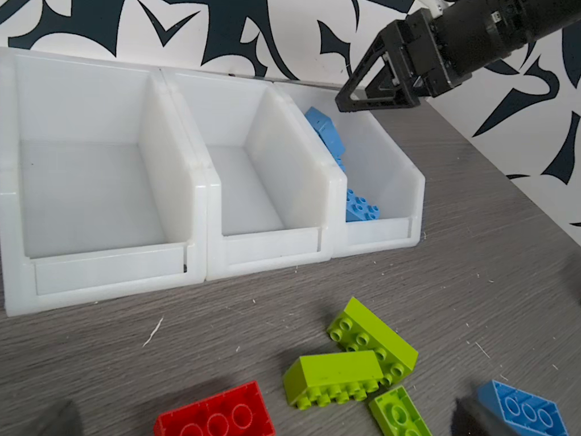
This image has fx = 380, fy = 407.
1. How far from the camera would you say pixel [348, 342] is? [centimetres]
Roughly 31.4cm.
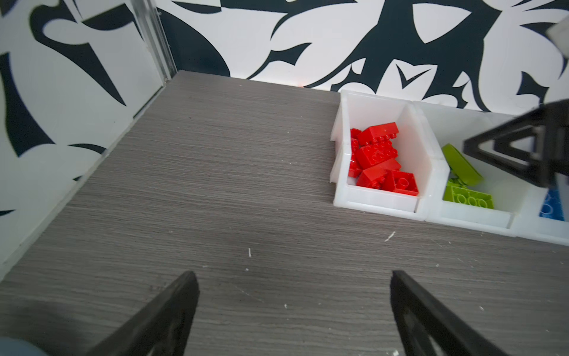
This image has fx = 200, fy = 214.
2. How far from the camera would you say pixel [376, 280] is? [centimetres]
Roughly 23.6cm.
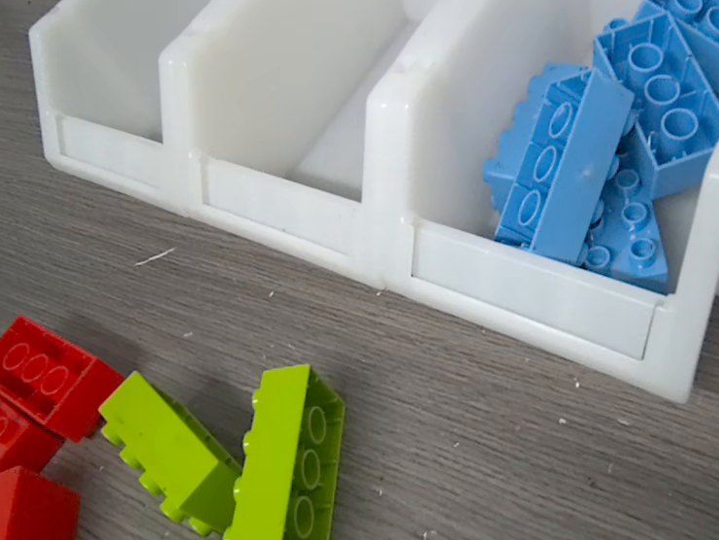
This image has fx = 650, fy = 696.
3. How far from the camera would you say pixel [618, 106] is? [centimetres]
Roughly 22.1cm.
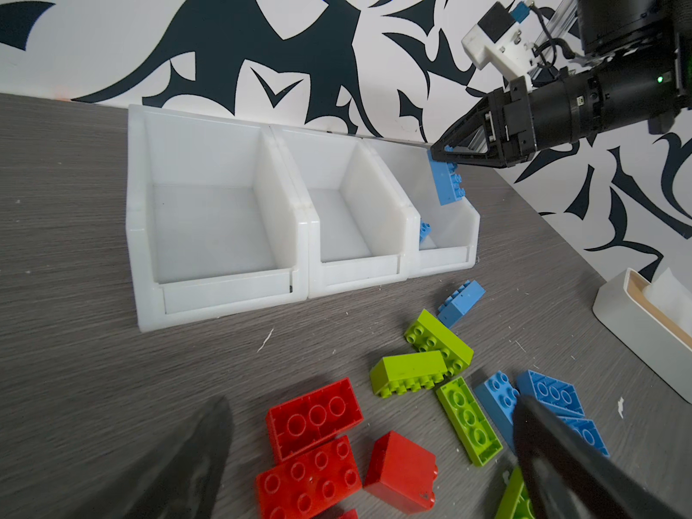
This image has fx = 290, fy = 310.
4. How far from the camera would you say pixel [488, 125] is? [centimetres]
Roughly 27.8cm.
